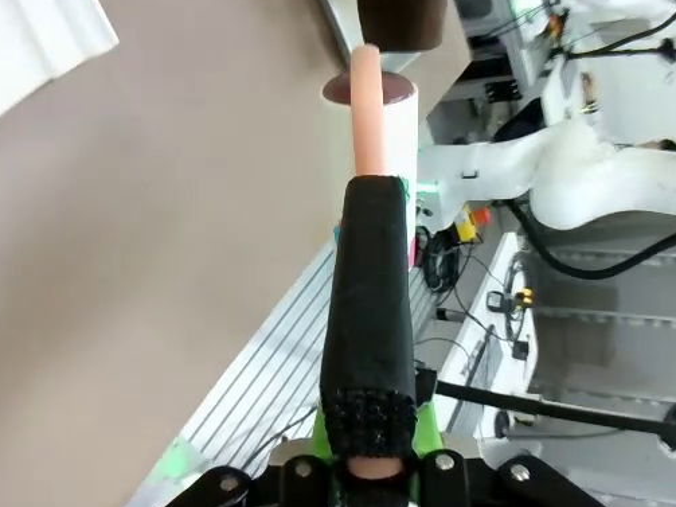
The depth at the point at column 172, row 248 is 17.2 in.
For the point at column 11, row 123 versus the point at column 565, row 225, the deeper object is the point at column 565, row 225.
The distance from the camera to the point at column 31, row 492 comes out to 12.7 in.
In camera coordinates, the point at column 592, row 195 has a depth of 29.2 in.
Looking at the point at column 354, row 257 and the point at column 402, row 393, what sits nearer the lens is the point at column 402, row 393.
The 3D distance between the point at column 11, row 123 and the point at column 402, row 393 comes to 14.2 in.
